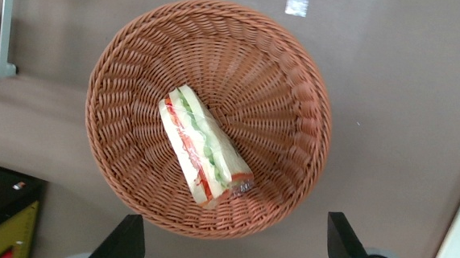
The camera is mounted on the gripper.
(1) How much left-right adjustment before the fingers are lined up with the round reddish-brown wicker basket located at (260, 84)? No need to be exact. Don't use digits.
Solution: right two centimetres
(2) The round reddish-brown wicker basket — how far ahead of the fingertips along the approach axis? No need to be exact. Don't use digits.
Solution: twenty-four centimetres
